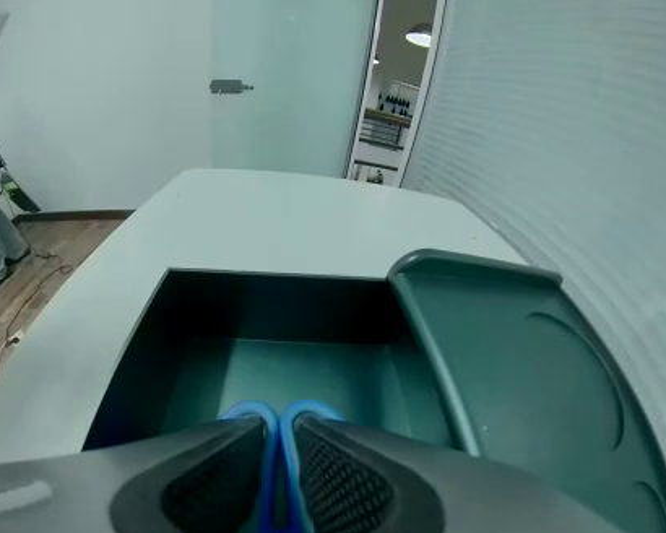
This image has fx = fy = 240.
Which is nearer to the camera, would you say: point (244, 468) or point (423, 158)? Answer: Point (244, 468)
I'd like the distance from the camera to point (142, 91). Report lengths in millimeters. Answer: 1216 millimetres
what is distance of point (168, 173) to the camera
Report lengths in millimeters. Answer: 1567 millimetres
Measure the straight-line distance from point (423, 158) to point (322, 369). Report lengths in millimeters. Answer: 818 millimetres
